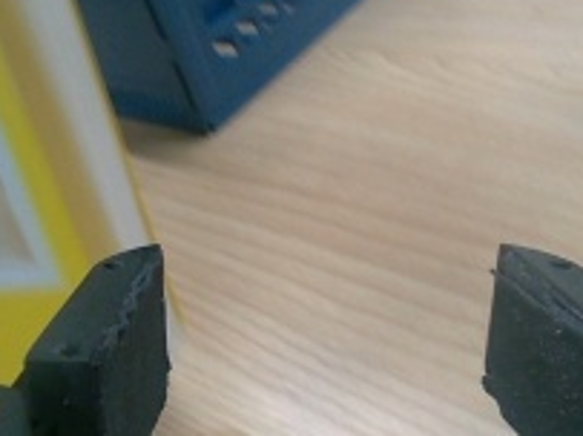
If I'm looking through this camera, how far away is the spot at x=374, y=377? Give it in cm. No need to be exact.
Roughly 18 centimetres from the viewpoint.

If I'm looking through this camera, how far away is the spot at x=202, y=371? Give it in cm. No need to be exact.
Roughly 20 centimetres from the viewpoint.

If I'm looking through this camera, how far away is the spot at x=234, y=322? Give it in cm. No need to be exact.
Roughly 21 centimetres from the viewpoint.

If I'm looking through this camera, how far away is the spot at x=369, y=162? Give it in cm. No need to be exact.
Roughly 25 centimetres from the viewpoint.

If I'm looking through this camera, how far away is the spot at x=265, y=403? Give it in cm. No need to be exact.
Roughly 18 centimetres from the viewpoint.

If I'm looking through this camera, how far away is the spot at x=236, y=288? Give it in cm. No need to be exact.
Roughly 22 centimetres from the viewpoint.

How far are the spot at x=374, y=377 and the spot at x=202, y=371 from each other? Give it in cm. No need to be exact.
It's about 6 centimetres.

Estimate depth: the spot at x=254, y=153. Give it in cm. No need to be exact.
Maybe 28 centimetres.

